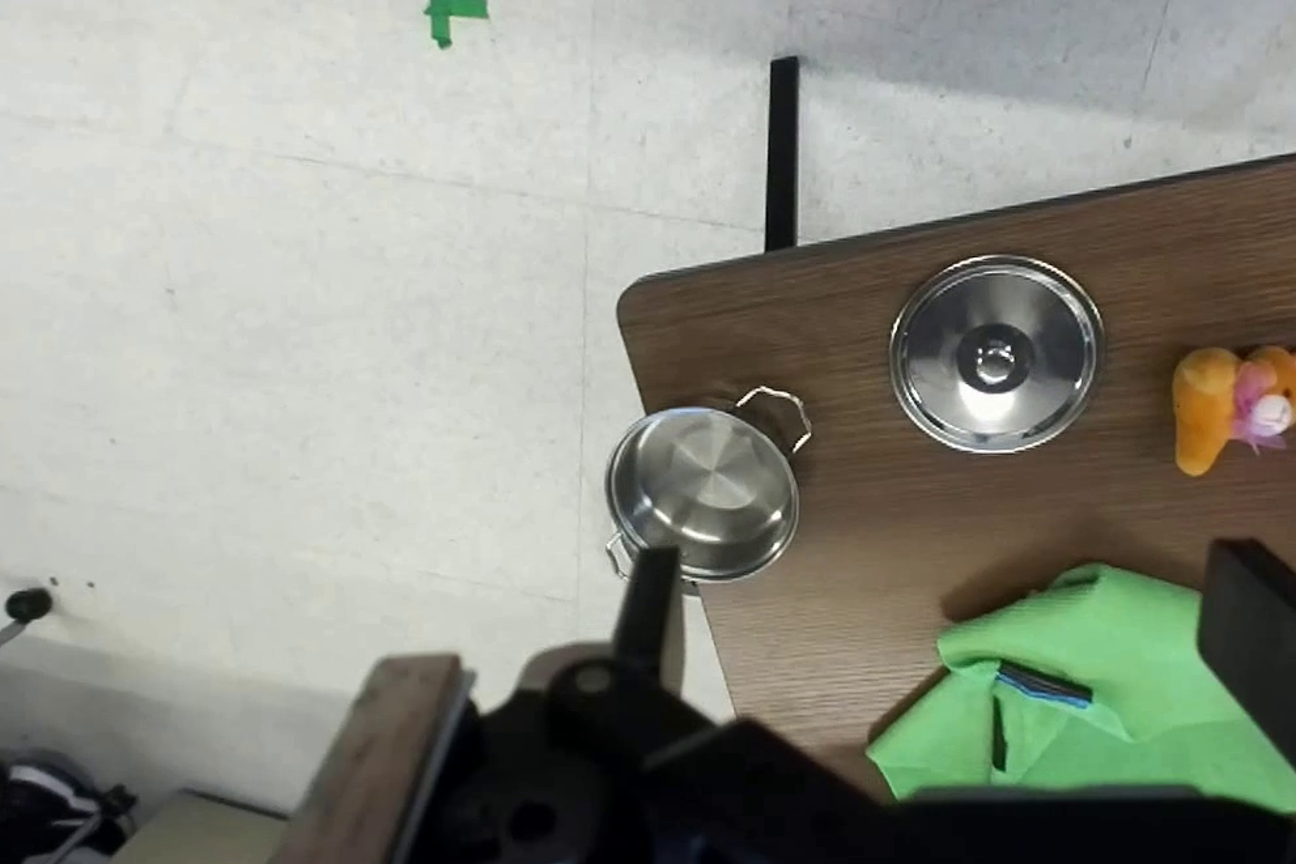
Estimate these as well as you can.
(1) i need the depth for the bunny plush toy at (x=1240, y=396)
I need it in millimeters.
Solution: 397
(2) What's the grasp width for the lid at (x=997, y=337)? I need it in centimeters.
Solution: 9.8
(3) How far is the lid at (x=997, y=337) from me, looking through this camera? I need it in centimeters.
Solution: 44.7
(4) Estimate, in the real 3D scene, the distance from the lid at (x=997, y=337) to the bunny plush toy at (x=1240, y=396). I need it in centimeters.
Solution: 10.7
